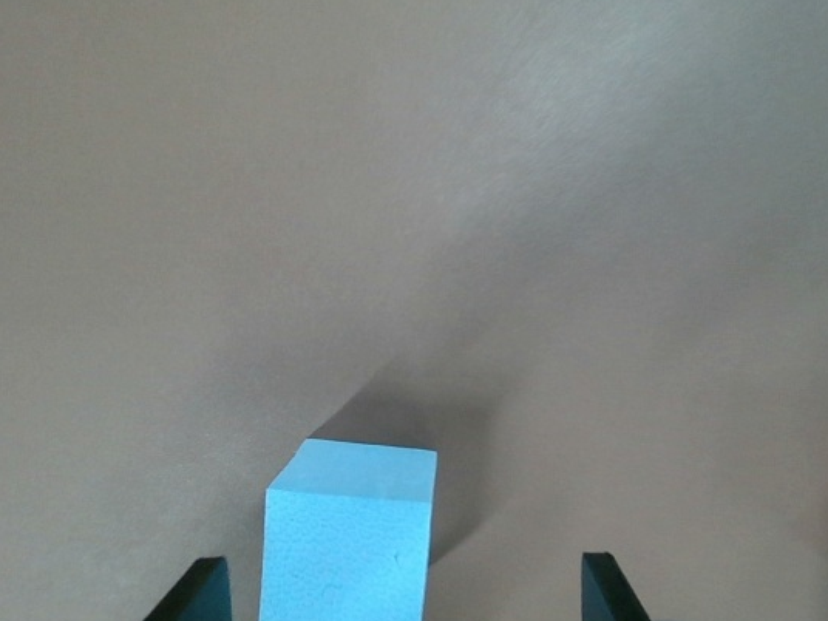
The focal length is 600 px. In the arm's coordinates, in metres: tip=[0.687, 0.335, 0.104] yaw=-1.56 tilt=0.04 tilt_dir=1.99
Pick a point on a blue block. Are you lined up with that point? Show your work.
Blue block: pixel (346, 524)
Spot straight below the gripper: (420, 490)
Gap right in the picture ≈ -0.026 m
Gap up in the picture ≈ -0.010 m
Picture right, in the arm's axes = (cos(yaw), sin(yaw)) = (cos(-1.56), sin(-1.56)) = (0.011, -1.000)
Picture up, in the arm's axes = (-sin(yaw), cos(yaw)) = (1.000, 0.011)
Move = gap right · picture right + gap up · picture up = -0.026 · (0.011, -1.000) + (-0.010) · (1.000, 0.011) = (-0.010, 0.026) m
Target = tip + move = (0.687, 0.335) + (-0.010, 0.026) = (0.677, 0.361) m
Length of the move = √((-0.010)² + 0.026²) = 0.028 m
Lined up (within 0.02 m)? 0.028 ≥ 0.02, so no
